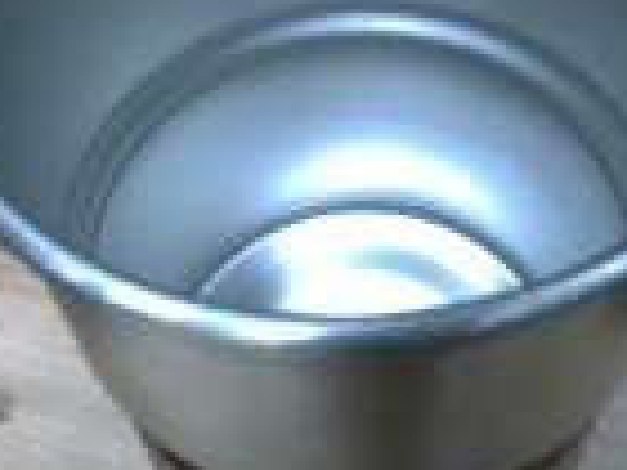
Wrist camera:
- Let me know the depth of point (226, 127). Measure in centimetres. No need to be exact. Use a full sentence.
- From the look of it, point (226, 127) is 14 cm from the camera.
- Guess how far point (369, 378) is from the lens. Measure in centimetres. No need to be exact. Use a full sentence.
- The camera is separated from point (369, 378) by 7 cm.
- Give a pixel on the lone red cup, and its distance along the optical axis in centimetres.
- There isn't a lone red cup in this view.
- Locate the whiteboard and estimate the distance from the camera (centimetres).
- I don't see the whiteboard anywhere in the frame.
